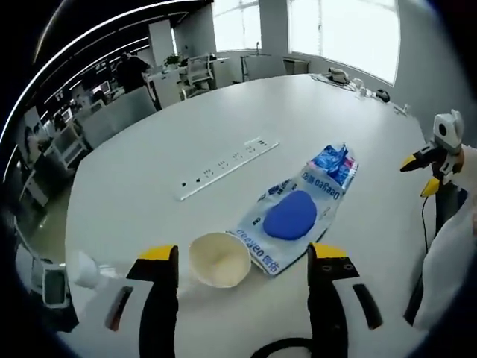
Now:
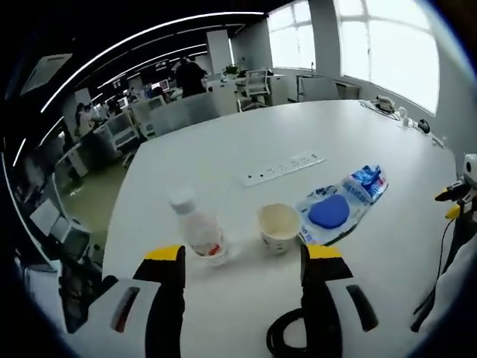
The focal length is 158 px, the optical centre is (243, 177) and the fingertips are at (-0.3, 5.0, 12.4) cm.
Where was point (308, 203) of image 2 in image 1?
[260, 210]
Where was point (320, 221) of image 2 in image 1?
[279, 232]
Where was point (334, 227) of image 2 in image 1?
[299, 236]
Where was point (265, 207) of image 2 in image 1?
[196, 241]
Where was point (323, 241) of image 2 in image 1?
[287, 261]
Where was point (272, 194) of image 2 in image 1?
[213, 204]
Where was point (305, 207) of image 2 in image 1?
[258, 217]
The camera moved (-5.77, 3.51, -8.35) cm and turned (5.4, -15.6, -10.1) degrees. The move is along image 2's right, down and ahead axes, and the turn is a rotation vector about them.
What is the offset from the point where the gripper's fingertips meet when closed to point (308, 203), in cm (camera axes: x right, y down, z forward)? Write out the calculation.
In image 1: (260, 210)
Lens distortion: small
Corrected for the turn = (260, 210) rotated by (-5.4, 15.6, 10.1) degrees = (299, 235)
Parallax in y = 235 − 203 = 32 px
Pixels from centre = 235 − 177 = 58 px
Depth = (focal length × move down − pixels from centre × move ahead) / parallax = (158 × 3.51 − 58 × (-8.35)) / 32 = (554.58 − (-484.3)) / 32 = 1038.88 / 32 = 32.5 cm
Right of the camera ≈ 14.3 cm
Down from the camera ≈ 5.7 cm
Offset = (right, down, depth) − fingertips = (14.3, 5.7, 32.5) − (-0.3, 5.0, 12.4) = (14.6, 0.7, 20.1) cm
Between the fingers? no
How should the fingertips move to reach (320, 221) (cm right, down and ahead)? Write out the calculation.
In image 1: (279, 232)
Lens distortion: noticeable, but triangulation still works here
Corrected for the turn = (279, 232) rotated by (-5.4, 15.6, 10.1) degrees = (317, 266)
Parallax in y = 266 − 221 = 45 px
Pixels from centre = 266 − 177 = 89 px
Depth = (focal length × move down − pixels from centre × move ahead) / parallax = (158 × 3.51 − 89 × (-8.35)) / 45 = (554.58 − (-743.15)) / 45 = 1297.73 / 45 = 28.8 cm
Right of the camera ≈ 15.7 cm
Down from the camera ≈ 9.0 cm
Offset = (right, down, depth) − fingertips = (15.7, 9.0, 28.8) − (-0.3, 5.0, 12.4) = (16.0, 4.0, 16.4) cm
Between the fingers? no
